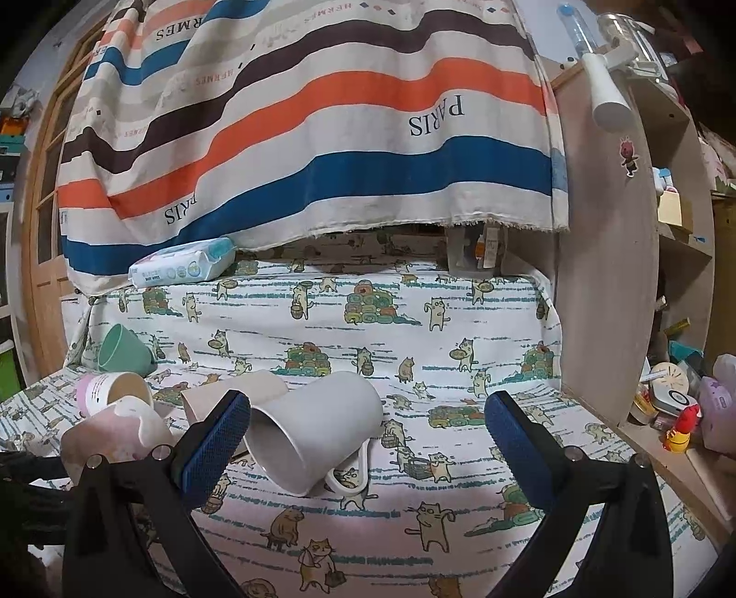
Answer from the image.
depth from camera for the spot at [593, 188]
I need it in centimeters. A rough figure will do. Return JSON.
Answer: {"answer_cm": 28}
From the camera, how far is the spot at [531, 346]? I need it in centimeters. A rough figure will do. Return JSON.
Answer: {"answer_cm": 42}
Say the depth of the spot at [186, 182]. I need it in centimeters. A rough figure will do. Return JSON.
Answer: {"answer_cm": 45}
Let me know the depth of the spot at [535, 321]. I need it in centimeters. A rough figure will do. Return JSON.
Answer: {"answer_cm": 41}
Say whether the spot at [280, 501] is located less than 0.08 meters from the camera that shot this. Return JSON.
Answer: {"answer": false}
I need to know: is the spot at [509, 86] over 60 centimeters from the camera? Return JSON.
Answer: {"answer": false}
